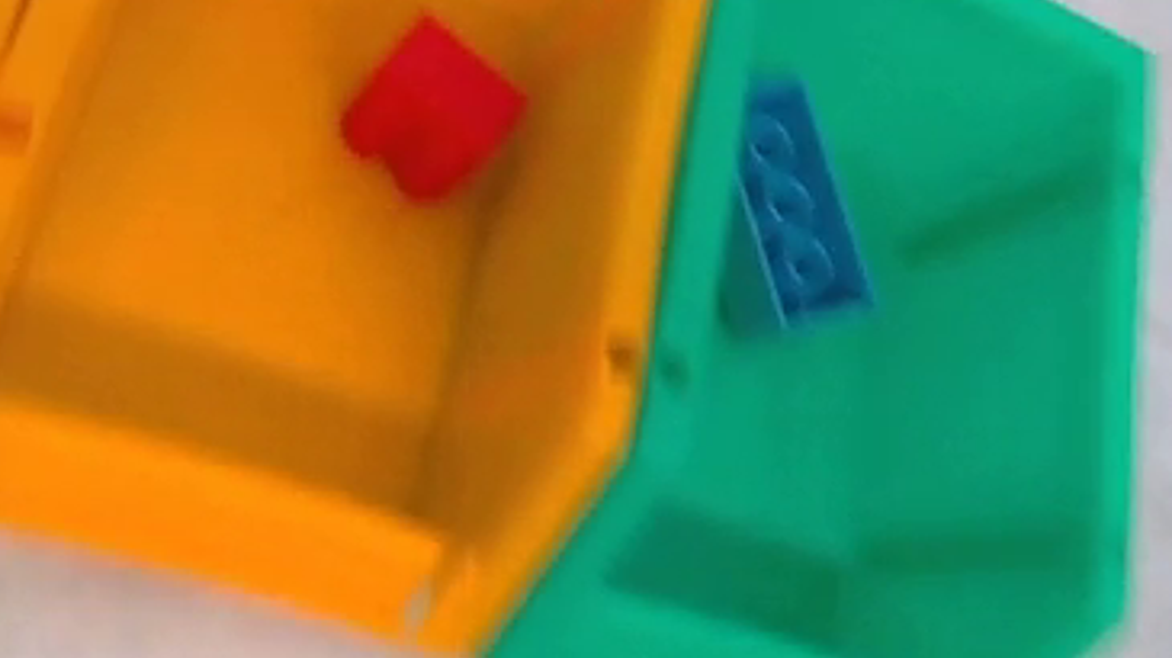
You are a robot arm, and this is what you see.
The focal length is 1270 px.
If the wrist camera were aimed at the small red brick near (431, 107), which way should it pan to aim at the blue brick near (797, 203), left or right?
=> right
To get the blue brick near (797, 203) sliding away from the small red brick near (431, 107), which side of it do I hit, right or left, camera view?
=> left
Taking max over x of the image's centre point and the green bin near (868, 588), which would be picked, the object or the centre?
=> the object
